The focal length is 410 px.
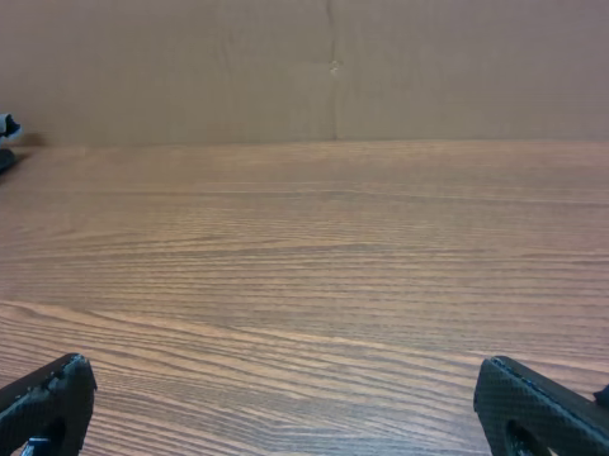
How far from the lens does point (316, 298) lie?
0.351 m

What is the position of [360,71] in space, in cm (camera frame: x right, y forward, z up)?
(7.6, 56.0, 21.2)

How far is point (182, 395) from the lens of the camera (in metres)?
0.282

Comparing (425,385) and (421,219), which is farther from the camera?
(421,219)

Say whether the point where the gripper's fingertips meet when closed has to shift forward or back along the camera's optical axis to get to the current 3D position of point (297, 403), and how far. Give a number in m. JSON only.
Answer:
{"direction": "forward", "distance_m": 0.176}

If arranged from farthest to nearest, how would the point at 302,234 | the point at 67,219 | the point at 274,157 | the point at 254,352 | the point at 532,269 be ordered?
the point at 274,157 → the point at 67,219 → the point at 302,234 → the point at 532,269 → the point at 254,352

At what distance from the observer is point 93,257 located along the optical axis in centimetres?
42.8

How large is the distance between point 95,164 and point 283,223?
37.8 centimetres

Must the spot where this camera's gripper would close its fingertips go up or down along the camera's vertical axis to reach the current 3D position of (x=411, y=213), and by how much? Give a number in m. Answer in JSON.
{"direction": "up", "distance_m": 0.050}

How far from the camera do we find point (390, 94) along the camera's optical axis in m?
0.570

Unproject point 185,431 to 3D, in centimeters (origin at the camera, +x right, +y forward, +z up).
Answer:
(-7.6, 26.0, -13.1)

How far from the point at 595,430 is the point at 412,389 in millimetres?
224

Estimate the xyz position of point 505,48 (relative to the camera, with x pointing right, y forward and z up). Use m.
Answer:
(0.247, 0.514, 0.221)

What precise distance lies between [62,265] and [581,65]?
64.4 cm

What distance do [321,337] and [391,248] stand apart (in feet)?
0.408

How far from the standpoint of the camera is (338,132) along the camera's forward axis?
0.618m

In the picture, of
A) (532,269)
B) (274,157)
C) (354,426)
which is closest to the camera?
(354,426)

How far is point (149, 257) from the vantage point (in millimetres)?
419

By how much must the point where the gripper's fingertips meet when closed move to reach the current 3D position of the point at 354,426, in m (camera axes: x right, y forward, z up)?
(0.036, 0.160, -0.088)

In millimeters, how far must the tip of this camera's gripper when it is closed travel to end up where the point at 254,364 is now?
217

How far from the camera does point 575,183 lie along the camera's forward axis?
46.3cm

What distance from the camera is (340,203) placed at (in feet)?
1.549

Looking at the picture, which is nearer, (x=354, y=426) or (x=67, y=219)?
(x=354, y=426)

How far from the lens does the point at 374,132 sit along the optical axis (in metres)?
0.607

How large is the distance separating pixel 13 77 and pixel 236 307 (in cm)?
61.6

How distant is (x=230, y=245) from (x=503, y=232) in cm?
26.8

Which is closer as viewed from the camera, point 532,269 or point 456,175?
point 532,269
